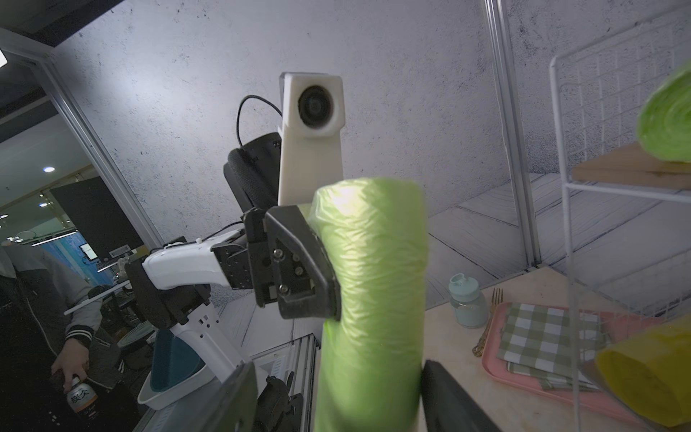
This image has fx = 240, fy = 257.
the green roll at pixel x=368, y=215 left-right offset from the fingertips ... Right 0.3 in
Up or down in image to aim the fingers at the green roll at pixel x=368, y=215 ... Up
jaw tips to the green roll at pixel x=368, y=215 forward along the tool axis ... 0.4 in
